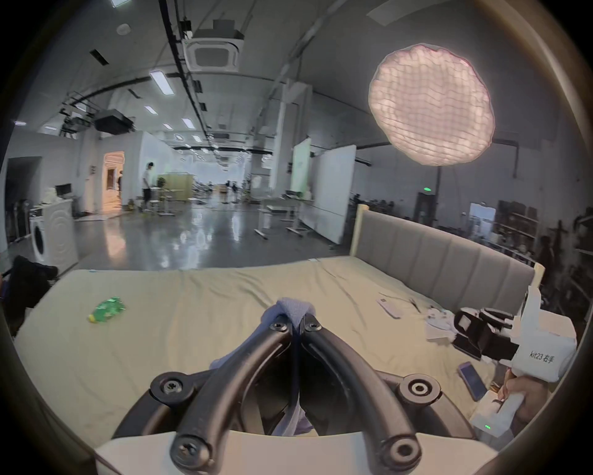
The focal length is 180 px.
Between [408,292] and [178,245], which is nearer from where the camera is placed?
[408,292]

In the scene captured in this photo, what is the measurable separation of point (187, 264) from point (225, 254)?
0.59 m

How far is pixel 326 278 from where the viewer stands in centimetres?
91.8

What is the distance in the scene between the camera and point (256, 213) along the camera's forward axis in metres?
5.44

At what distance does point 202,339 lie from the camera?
17.04 inches

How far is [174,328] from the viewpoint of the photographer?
0.44 meters

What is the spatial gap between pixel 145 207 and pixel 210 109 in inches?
187.44

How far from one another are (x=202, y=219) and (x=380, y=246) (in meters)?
4.37

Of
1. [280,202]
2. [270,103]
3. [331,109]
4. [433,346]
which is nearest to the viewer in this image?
[433,346]

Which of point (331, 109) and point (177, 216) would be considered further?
point (331, 109)

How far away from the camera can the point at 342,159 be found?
286.5 cm

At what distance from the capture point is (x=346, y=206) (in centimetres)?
278.9

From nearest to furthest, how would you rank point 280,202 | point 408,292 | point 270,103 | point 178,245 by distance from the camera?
1. point 408,292
2. point 178,245
3. point 280,202
4. point 270,103

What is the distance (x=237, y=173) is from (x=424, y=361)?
768.3cm

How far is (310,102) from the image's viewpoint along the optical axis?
5.27 metres

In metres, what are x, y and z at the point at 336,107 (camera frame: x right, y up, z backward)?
(1.753, 5.692, -6.190)

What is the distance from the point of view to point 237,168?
264.98 inches

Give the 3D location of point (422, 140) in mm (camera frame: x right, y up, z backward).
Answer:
(836, 649, -859)

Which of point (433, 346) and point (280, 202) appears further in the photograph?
point (280, 202)

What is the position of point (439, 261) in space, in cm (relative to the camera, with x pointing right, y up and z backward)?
(69.4, -11.3, -67.0)

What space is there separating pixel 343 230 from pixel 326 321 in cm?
242.6

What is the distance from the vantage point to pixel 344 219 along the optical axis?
2840mm

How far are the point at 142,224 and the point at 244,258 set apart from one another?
330.6cm
